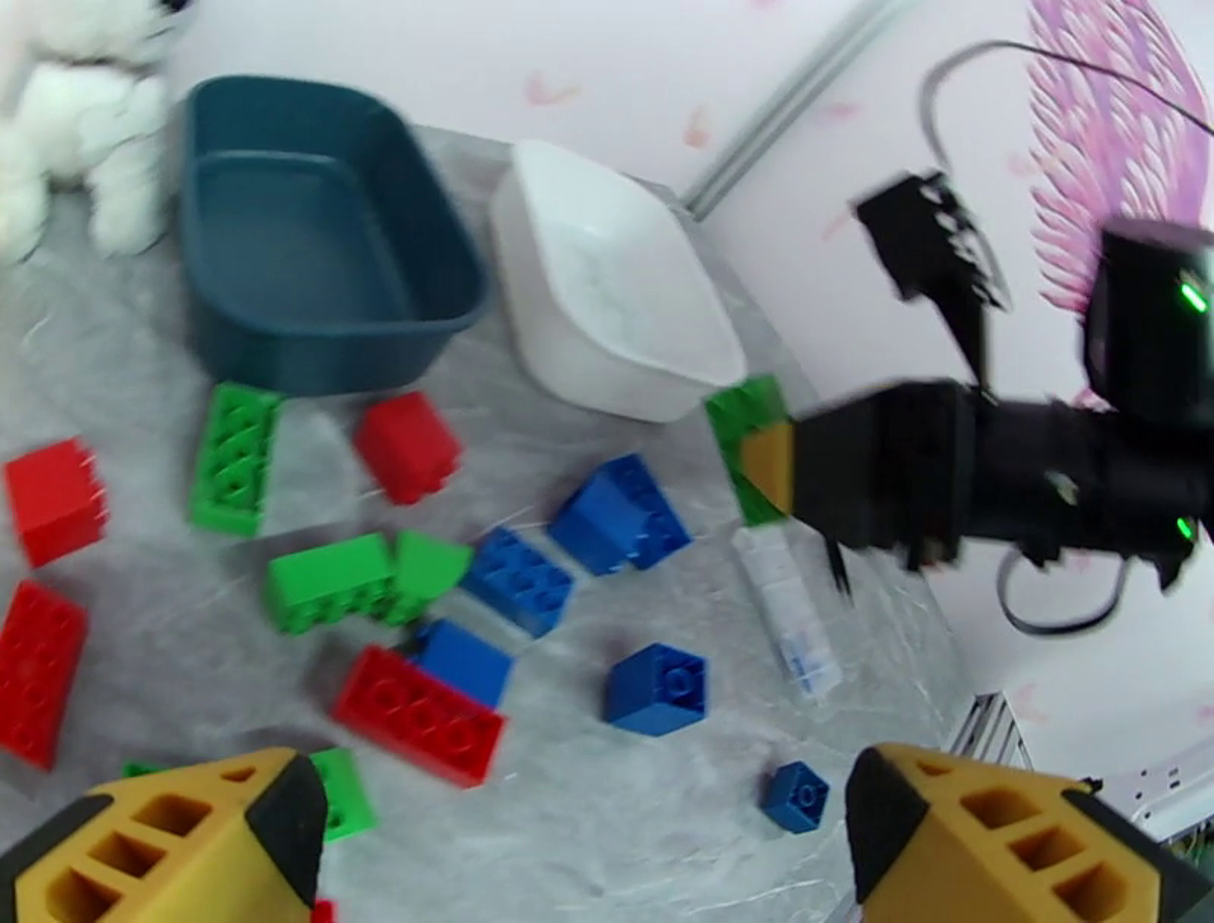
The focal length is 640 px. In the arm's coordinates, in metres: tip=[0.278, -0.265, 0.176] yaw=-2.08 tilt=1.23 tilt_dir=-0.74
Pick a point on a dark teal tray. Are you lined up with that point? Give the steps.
Dark teal tray: pixel (334, 267)
Where the gripper would land if it went straight down: (349, 840)
Gap right in the picture: about -0.080 m
Gap up in the picture: about 0.300 m
Picture right, in the arm's axes = (cos(yaw), sin(yaw)) = (cos(-2.08), sin(-2.08)) = (-0.487, -0.873)
Picture up, in the arm's axes = (-sin(yaw), cos(yaw)) = (0.873, -0.487)
Move = gap right * picture right + gap up * picture up = -0.080 * (-0.487, -0.873) + 0.300 * (0.873, -0.487) = (0.301, -0.076) m
Target = tip + move = (0.278, -0.265) + (0.301, -0.076) = (0.579, -0.341) m
Length of the move = sqrt(0.301^2 + (-0.076)^2) = 0.310 m
Lined up (within 0.02 m)? 0.310 >= 0.02, so no
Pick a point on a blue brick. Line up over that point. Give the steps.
Blue brick: pixel (654, 686)
Where the gripper would land if it went straight down: (349, 840)
Gap right in the picture: about 0.116 m
Gap up in the picture: about 0.081 m
Picture right, in the arm's axes = (cos(yaw), sin(yaw)) = (cos(-2.08), sin(-2.08)) = (-0.487, -0.873)
Picture up, in the arm's axes = (-sin(yaw), cos(yaw)) = (0.873, -0.487)
Move = gap right * picture right + gap up * picture up = 0.116 * (-0.487, -0.873) + 0.081 * (0.873, -0.487) = (0.014, -0.141) m
Target = tip + move = (0.278, -0.265) + (0.014, -0.141) = (0.292, -0.406) m
Length of the move = sqrt(0.014^2 + (-0.141)^2) = 0.142 m
Lined up before moving (within 0.02 m)? 0.142 >= 0.02, so no
